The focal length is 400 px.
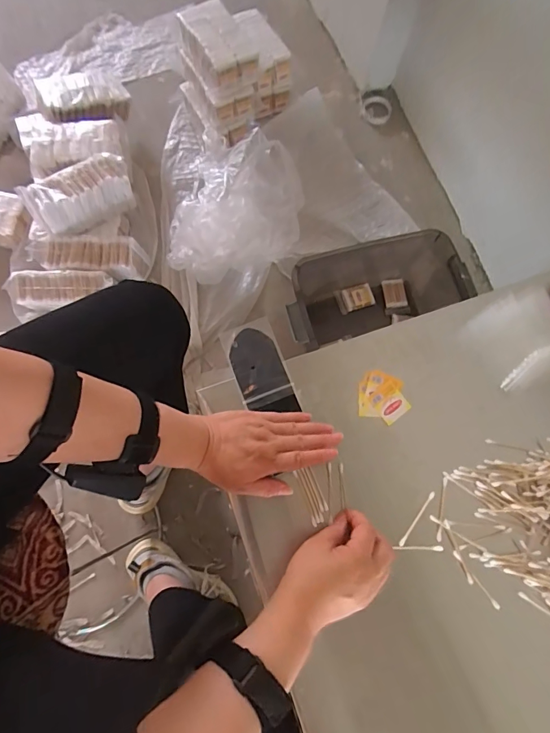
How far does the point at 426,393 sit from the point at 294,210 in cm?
71.6

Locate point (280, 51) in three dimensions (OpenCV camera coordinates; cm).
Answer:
(1.4, -80.0, 101.7)

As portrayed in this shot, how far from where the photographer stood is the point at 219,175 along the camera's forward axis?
819 mm

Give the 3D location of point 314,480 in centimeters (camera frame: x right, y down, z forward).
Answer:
(4.6, 13.3, 46.7)

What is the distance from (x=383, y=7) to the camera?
1.03m

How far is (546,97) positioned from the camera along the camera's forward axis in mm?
962

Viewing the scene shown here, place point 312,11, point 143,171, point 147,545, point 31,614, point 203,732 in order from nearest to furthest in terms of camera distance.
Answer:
point 203,732 < point 31,614 < point 147,545 < point 143,171 < point 312,11

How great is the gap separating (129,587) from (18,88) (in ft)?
4.23

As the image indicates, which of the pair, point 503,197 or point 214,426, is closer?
point 214,426

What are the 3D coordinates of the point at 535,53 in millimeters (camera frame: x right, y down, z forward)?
(611, -734, 941)

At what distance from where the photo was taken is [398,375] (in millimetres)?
504

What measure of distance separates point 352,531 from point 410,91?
1219 mm

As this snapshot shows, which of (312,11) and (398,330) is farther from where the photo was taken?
(312,11)

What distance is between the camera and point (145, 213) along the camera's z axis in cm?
104.0

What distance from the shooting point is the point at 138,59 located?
3.920 ft

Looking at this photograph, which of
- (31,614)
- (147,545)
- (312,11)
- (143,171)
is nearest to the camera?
(31,614)

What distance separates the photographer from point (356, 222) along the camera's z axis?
1062 mm

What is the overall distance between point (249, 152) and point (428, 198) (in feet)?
1.82

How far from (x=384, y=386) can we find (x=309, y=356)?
0.10 m

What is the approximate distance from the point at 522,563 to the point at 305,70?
1.27m

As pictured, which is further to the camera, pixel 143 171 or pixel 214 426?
pixel 143 171

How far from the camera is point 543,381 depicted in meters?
0.50

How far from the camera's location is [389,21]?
1.04 metres
